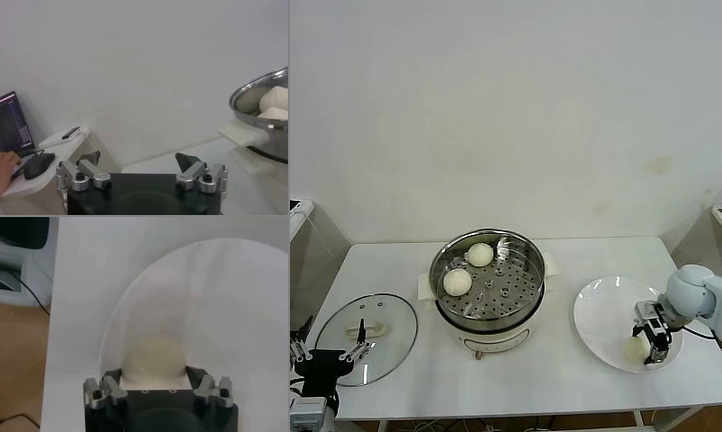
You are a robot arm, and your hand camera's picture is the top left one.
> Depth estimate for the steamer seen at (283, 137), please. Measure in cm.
28.4
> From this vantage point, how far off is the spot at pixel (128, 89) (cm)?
70.4
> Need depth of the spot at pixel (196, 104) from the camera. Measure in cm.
69.2
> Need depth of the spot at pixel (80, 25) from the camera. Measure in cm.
66.0
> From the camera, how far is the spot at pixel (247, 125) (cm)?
34.0
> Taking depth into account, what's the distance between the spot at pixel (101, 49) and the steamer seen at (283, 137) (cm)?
58.0
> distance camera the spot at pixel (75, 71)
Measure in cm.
70.7
